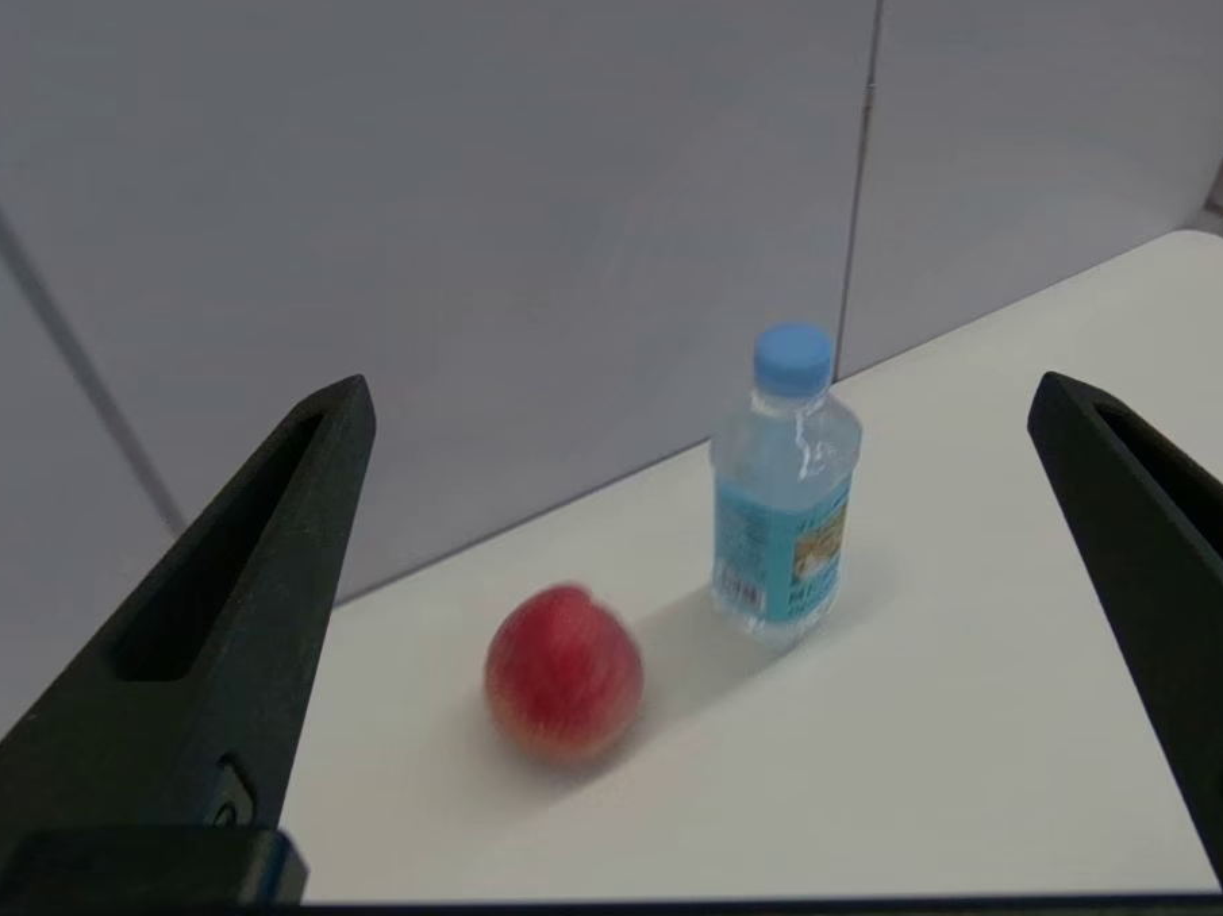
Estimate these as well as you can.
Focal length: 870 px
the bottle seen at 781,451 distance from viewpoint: 37.7 centimetres
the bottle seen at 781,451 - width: 6.0 centimetres
